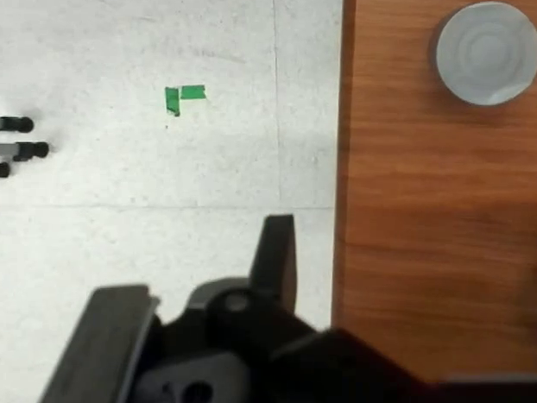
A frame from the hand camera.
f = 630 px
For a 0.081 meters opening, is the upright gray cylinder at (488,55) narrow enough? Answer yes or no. Yes.
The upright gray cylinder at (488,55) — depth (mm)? Roughly 268 millimeters.
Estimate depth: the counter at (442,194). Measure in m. Roughly 0.341 meters.
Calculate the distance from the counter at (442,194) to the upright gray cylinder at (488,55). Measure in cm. Roughly 9.6 centimeters.
